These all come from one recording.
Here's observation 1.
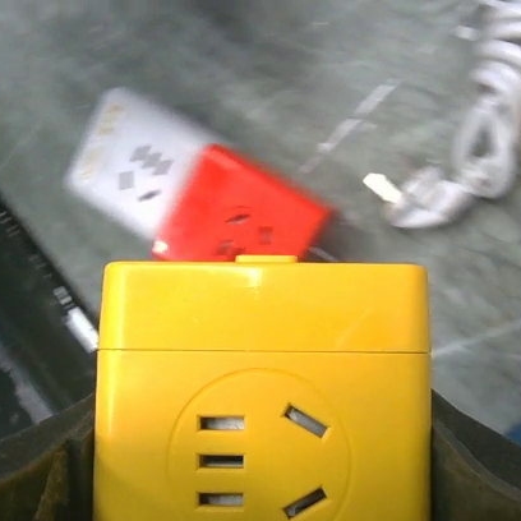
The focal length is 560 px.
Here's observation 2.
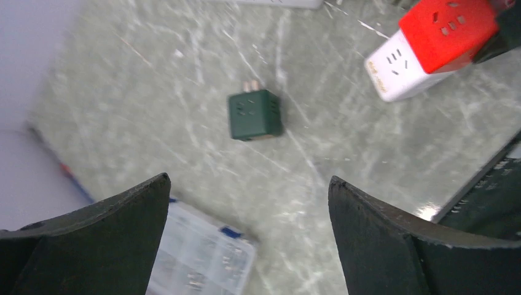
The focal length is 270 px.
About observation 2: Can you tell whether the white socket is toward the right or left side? right
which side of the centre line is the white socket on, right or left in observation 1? left
